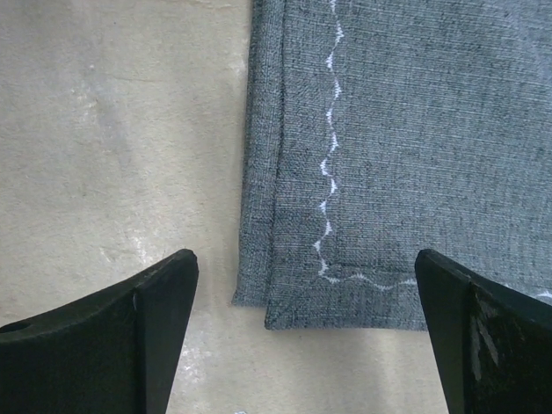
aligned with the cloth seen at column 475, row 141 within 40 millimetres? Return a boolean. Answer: false
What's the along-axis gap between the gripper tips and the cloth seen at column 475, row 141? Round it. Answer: 2 inches
